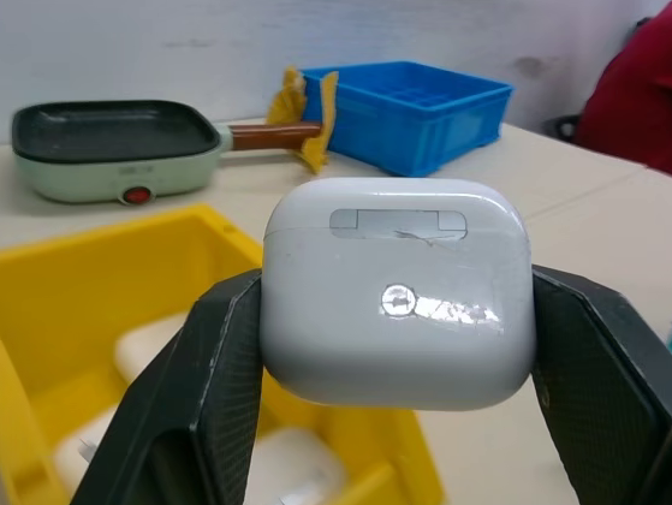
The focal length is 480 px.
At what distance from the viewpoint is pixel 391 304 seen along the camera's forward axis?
0.087m

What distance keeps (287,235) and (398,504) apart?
0.428 ft

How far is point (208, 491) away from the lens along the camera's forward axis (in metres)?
0.063

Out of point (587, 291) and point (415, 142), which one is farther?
point (415, 142)

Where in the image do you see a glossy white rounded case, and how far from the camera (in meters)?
[396, 292], 0.087 meters

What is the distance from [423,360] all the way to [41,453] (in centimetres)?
12.6

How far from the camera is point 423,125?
1.797 feet

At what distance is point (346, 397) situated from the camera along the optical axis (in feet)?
0.291

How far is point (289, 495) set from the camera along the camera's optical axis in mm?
183

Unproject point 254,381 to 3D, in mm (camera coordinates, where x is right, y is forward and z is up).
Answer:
(-15, 86, -23)

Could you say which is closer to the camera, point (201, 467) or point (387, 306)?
point (201, 467)

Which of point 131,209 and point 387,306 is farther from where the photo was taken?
point 131,209

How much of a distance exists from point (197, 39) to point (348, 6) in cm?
26.5

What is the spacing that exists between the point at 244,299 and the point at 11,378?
0.130 meters

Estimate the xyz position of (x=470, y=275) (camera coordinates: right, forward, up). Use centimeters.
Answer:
(2.5, 8.8, -0.4)

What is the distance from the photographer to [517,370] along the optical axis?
0.084 metres

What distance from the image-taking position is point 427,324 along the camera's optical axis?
85 mm

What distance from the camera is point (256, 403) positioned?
87 mm
